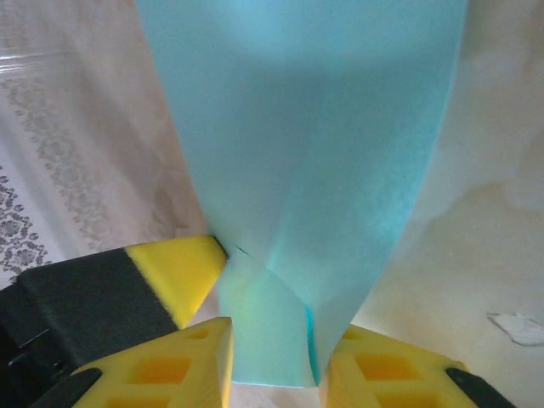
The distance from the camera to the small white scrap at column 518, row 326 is 6.5cm.
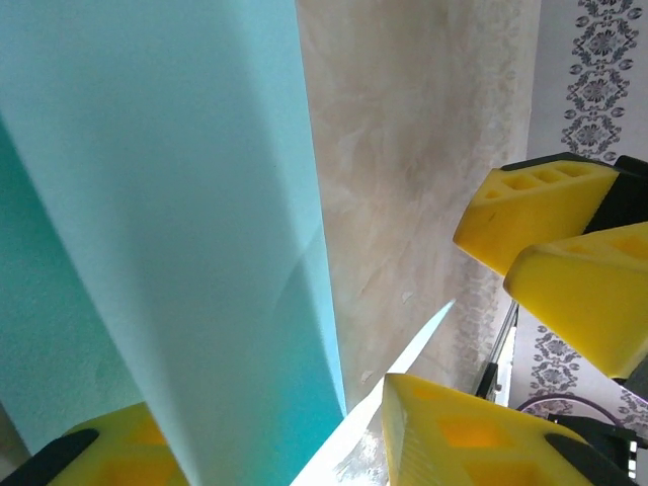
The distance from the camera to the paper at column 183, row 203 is 8.8cm.
